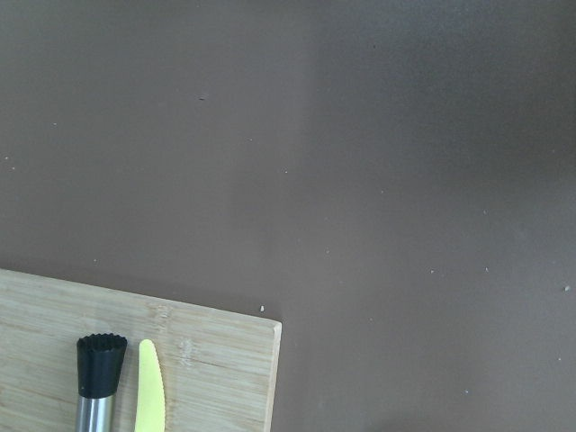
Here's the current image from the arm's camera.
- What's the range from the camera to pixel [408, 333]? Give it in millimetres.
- 275 mm
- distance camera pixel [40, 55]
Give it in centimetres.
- 34.5 cm
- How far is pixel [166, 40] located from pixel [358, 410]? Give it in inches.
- 11.9 in
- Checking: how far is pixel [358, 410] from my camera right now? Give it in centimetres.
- 28.1 cm
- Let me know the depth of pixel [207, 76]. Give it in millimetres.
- 310 mm
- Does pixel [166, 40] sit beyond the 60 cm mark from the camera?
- No
